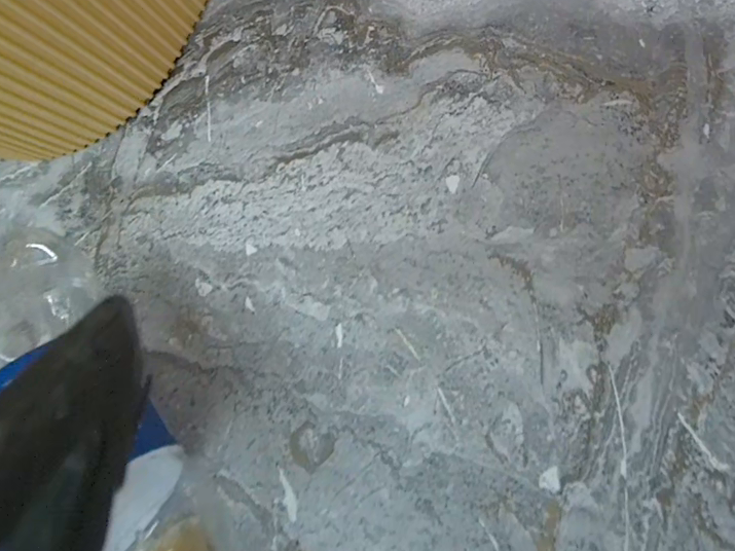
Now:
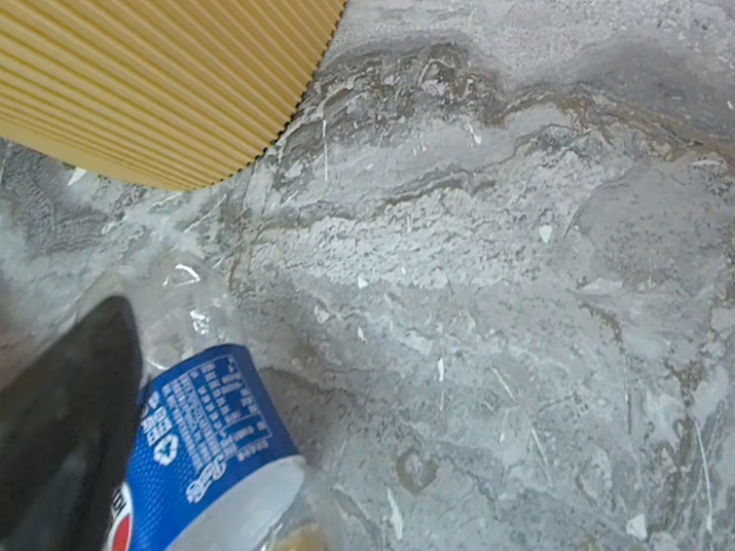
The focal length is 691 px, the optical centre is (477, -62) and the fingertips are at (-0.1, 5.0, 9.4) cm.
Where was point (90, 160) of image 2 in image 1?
out of view
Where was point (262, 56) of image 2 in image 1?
[135, 5]
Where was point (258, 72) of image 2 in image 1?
[130, 23]
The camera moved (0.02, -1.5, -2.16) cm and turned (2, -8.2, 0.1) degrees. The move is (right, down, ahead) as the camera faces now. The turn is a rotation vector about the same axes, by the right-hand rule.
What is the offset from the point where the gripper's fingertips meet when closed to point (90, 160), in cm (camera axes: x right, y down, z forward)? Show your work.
Same point in image 1: out of view, so can't triangulate
Estimated depth ≈ 28.3 cm
Right of the camera ≈ -15.8 cm
Down from the camera ≈ 8.5 cm
From the fingertips = (right, down, depth) − fingertips = (-15.8, 8.5, 28.3) − (-0.1, 5.0, 9.4) = (-15.7, 3.5, 18.9) cm
Between the fingers? no
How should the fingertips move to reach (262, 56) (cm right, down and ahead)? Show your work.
Same point in image 1: (135, 5)
Lens distortion: small, but non-square pixels can throw off triangulation
Estimated depth ≈ 29.8 cm
Right of the camera ≈ -9.3 cm
Down from the camera ≈ 4.7 cm
From the fingertips = (right, down, depth) − fingertips = (-9.3, 4.7, 29.8) − (-0.1, 5.0, 9.4) = (-9.2, -0.3, 20.4) cm
Between the fingers? no
